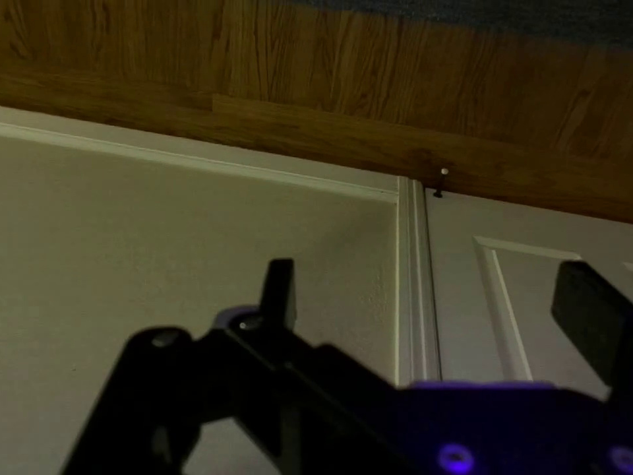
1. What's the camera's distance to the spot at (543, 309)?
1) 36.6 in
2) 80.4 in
1
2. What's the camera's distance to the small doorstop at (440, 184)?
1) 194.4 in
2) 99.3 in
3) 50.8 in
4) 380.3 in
3
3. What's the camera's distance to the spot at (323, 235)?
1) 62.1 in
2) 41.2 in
2
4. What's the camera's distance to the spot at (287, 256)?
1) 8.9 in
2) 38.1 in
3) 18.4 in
2
